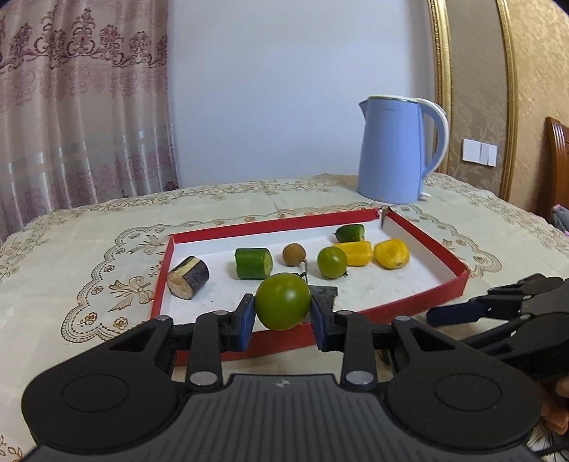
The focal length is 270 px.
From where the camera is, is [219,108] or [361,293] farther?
[219,108]

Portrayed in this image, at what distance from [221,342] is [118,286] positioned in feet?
0.822

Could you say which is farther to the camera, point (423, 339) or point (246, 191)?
point (246, 191)

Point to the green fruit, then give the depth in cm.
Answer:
(283, 300), 13.5 cm

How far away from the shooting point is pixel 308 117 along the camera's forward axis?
43.73 inches

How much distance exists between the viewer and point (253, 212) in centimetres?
48.1

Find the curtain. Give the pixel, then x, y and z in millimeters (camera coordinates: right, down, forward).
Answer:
(82, 117), at (-730, -433, 695)

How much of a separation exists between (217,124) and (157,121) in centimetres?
32.5

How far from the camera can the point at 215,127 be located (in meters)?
1.191

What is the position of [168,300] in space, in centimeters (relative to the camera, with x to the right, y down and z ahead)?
(-11.5, 6.5, 24.7)

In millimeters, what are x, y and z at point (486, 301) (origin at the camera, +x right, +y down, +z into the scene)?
(172, 56, 171)

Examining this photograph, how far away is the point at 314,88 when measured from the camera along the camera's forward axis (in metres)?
1.043

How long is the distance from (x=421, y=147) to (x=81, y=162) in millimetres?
1075

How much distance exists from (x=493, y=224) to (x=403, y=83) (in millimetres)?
776

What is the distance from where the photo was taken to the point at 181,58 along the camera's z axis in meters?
1.045

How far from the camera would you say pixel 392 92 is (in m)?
0.931

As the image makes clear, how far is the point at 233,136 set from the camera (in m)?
1.202

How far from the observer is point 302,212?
0.468 metres
